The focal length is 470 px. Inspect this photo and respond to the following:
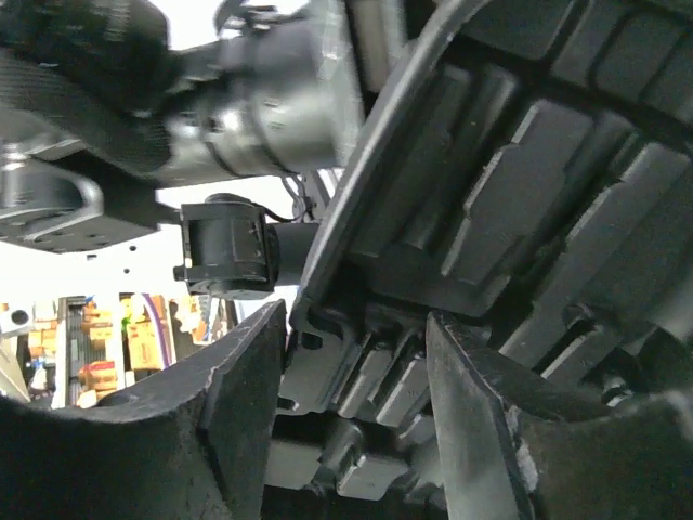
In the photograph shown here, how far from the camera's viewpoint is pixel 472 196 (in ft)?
0.400

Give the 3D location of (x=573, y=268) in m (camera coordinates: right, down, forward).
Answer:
(0.065, 0.002, 0.132)

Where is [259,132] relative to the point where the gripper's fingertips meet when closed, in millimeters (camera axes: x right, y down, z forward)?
(-35, -64, 22)

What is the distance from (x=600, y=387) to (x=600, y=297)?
3.3 cm

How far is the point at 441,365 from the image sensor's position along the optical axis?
0.384 ft

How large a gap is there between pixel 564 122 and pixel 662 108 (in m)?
0.027

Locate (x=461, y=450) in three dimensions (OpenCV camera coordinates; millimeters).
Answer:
(23, 38, 93)

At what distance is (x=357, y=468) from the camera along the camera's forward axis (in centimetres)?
18.8

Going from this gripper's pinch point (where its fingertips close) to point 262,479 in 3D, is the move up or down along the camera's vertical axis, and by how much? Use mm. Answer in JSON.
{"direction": "down", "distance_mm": 37}

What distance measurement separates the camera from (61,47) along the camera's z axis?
13.4cm

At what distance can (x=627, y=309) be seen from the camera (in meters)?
0.145

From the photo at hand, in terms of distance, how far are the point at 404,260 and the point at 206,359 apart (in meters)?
0.063

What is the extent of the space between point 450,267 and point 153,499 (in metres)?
0.098

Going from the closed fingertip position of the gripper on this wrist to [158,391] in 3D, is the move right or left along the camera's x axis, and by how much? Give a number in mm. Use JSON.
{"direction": "left", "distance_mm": 34}

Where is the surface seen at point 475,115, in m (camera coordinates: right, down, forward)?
(0.031, -0.034, 0.109)

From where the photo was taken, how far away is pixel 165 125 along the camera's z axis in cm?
18.0

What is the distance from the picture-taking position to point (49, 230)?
208mm

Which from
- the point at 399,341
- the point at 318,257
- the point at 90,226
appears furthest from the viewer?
the point at 90,226

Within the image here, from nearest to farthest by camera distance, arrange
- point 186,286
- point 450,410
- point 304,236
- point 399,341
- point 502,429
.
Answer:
1. point 502,429
2. point 450,410
3. point 399,341
4. point 186,286
5. point 304,236

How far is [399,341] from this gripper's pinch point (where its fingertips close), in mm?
16

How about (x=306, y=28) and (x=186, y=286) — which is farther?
(x=186, y=286)

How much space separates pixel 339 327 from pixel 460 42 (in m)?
0.084

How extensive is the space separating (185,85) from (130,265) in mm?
238

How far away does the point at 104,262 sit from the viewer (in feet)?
1.202

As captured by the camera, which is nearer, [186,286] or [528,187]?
[528,187]

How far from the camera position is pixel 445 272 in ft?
0.453

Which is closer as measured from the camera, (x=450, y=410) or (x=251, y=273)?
(x=450, y=410)
